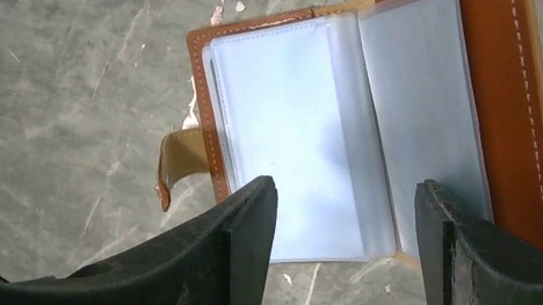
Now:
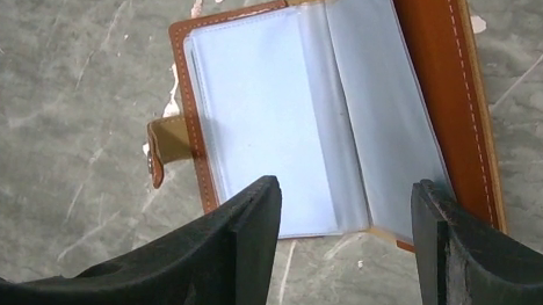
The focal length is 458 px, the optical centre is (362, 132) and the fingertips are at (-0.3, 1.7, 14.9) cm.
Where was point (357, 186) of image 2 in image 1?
[386, 210]
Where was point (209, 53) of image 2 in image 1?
[230, 64]
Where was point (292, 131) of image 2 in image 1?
[318, 151]
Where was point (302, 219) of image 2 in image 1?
[326, 243]
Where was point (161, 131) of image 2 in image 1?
[177, 144]
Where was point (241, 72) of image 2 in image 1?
[264, 87]
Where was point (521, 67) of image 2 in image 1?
out of view
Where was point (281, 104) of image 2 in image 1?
[306, 122]
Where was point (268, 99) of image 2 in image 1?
[292, 116]
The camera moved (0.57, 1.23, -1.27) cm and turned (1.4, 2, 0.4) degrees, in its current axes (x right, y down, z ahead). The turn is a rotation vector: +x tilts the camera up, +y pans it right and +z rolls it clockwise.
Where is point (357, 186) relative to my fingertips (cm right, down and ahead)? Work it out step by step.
In image 1: (386, 210)
Lens distortion: small
With the camera's turn undone = (386, 210) rotated by (-1.4, -2, -0.4) degrees = (371, 221)
Disparity in y = 221 - 186 = 35 px
Pixels from centre = 221 - 132 = 89 px
Depth = (focal length · move down - pixels from centre · move ahead) / disparity = (458 · 1.23 - 89 · (-1.27)) / 35 = (563.34 - (-113.03)) / 35 = 676.37 / 35 = 19.3 cm
Right of the camera = (x - centre x) · depth / focal length = (357 - 362) · 19.3 / 458 = -0.2 cm
Down from the camera = (y - centre y) · depth / focal length = (186 - 132) · 19.3 / 458 = 2.3 cm
Offset = (right, down, depth) - fingertips = (-0.2, 2.3, 19.3) - (-0.3, 1.7, 14.9) = (0.1, 0.6, 4.4) cm
Would closing now pinch that exact spot? no
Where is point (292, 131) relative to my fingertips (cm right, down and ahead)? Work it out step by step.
In image 1: (318, 151)
Lens distortion: small
With the camera's turn undone = (318, 151) rotated by (-1.4, -2, -0.4) degrees = (302, 163)
Disparity in y = 163 - 131 = 32 px
Pixels from centre = 163 - 132 = 31 px
Depth = (focal length · move down - pixels from centre · move ahead) / disparity = (458 · 1.23 - 31 · (-1.27)) / 32 = (563.34 - (-39.37)) / 32 = 602.71 / 32 = 18.8 cm
Right of the camera = (x - centre x) · depth / focal length = (292 - 362) · 18.8 / 458 = -2.9 cm
Down from the camera = (y - centre y) · depth / focal length = (131 - 132) · 18.8 / 458 = 0.0 cm
Offset = (right, down, depth) - fingertips = (-2.9, 0.0, 18.8) - (-0.3, 1.7, 14.9) = (-2.6, -1.7, 3.9) cm
Would closing now pinch that exact spot? no
